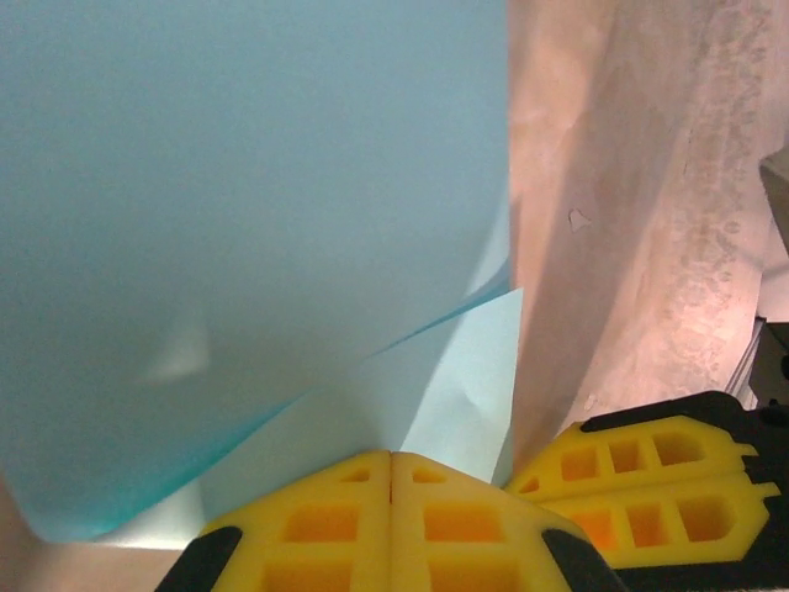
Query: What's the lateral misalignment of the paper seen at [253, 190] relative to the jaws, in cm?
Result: Left 1.9 centimetres.
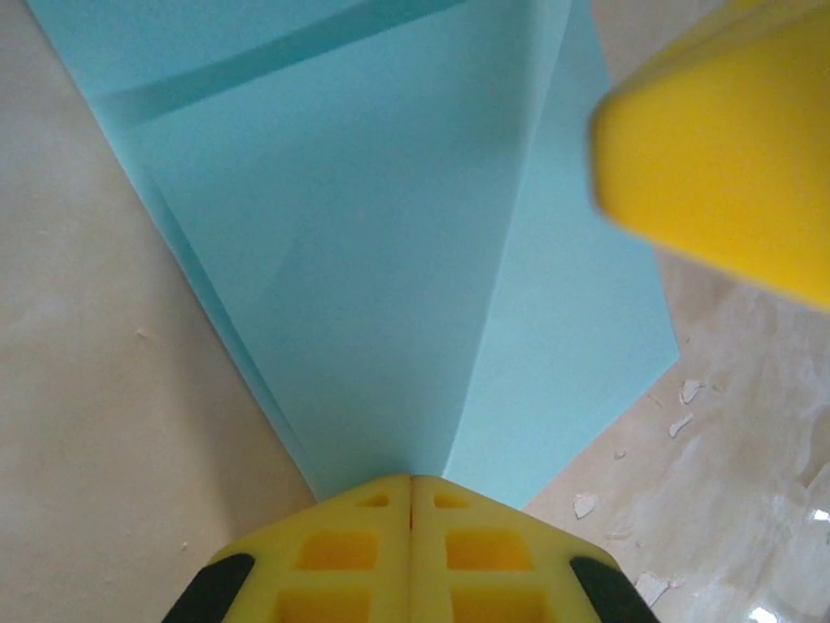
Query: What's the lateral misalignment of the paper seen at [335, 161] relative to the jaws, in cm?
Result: Left 1.2 centimetres.
